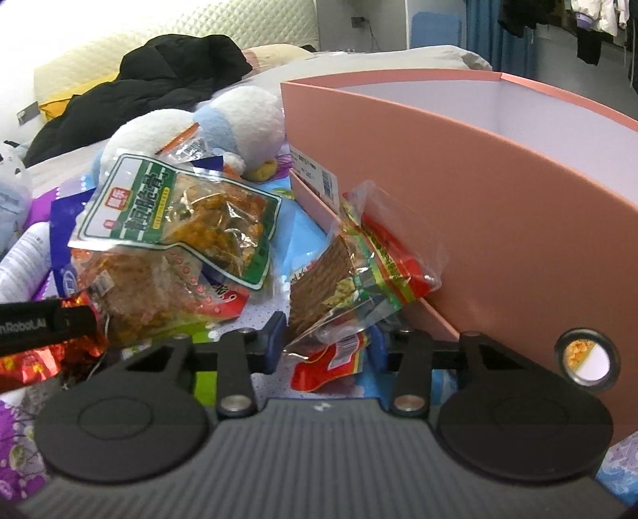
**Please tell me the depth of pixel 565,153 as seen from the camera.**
roughly 28.1 cm

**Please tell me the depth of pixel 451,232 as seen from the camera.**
roughly 10.8 cm

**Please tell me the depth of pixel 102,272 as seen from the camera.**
roughly 17.2 cm

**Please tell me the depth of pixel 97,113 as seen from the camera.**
roughly 43.3 cm

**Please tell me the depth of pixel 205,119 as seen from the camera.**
roughly 27.3 cm

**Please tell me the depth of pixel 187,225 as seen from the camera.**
roughly 18.7 cm

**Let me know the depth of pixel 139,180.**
roughly 19.0 cm

